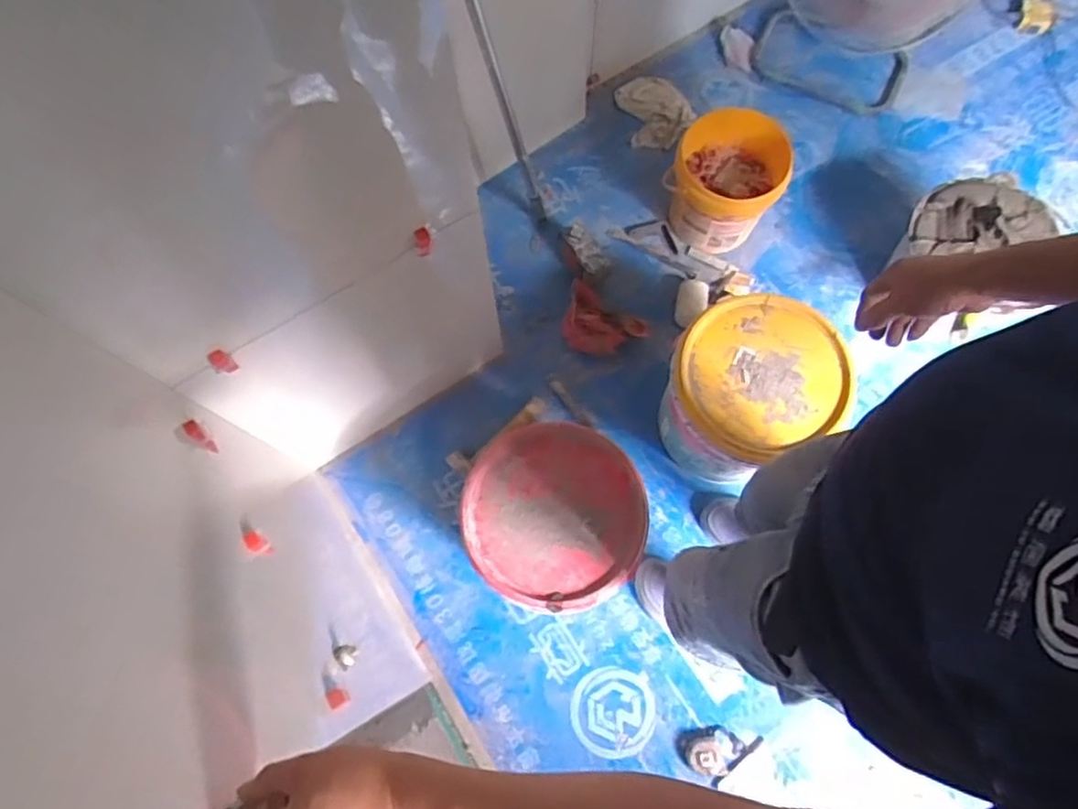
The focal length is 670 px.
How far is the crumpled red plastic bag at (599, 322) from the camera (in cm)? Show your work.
Edges: (572, 283), (647, 335)
True span ~ 20.6 cm
Span in pixels = sqrt((647 - 572)**2 + (335 - 283)**2) = 91 px
Depth = focal length * true span / span in pixels = 670 * 20.6 / 91 = 151.7 cm
